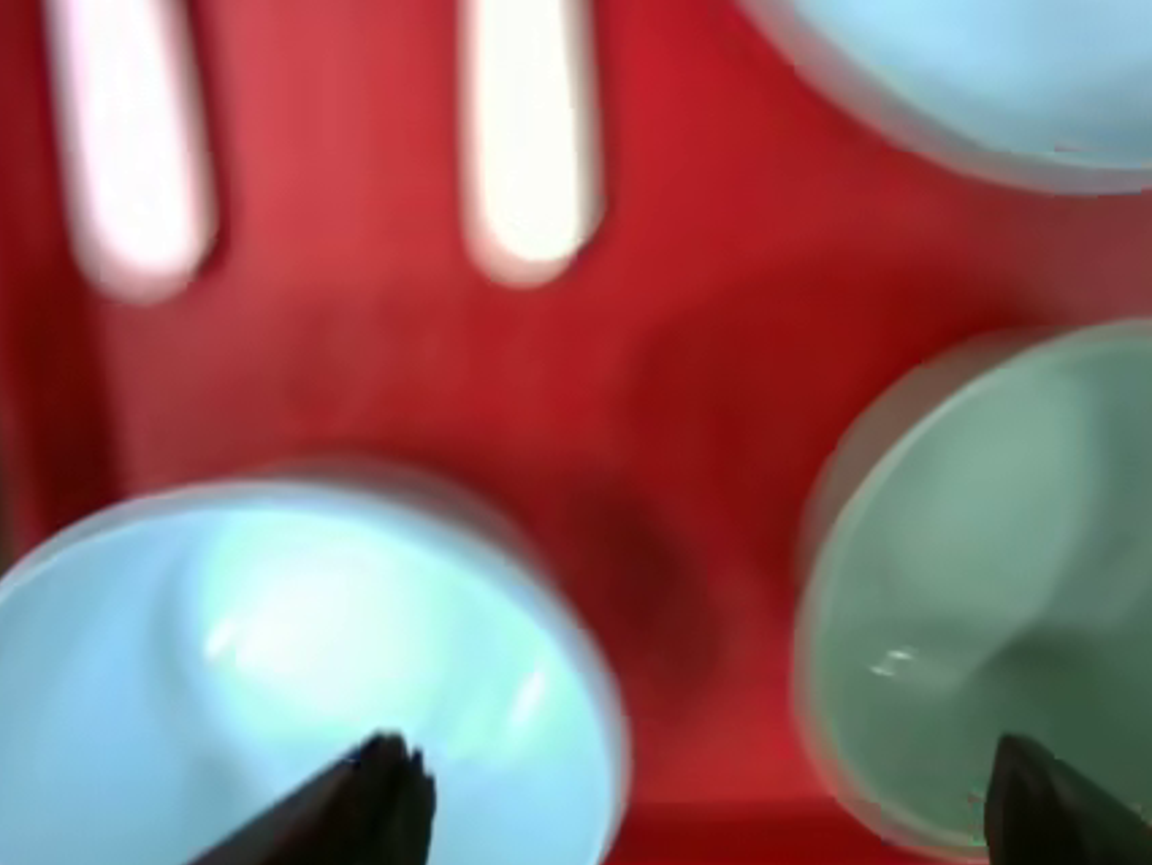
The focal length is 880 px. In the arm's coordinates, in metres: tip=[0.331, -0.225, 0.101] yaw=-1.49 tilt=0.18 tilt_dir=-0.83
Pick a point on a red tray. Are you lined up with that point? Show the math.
Red tray: pixel (638, 397)
Going straight down, the gripper lands at: (636, 457)
Gap right in the picture ≈ 0.001 m
Gap up in the picture ≈ 0.014 m
Picture right, in the arm's axes = (cos(yaw), sin(yaw)) = (cos(-1.49), sin(-1.49)) = (0.081, -0.997)
Picture up, in the arm's axes = (-sin(yaw), cos(yaw)) = (0.997, 0.081)
Move = gap right × picture right + gap up × picture up = 0.001 × (0.081, -0.997) + 0.014 × (0.997, 0.081) = (0.014, 0.000) m
Goal = tip + move = (0.331, -0.225) + (0.014, 0.000) = (0.345, -0.225) m
Length of the move = √(0.014² + 0.000²) = 0.014 m
Lined up (within 0.02 m)? 0.014 < 0.02, so yes
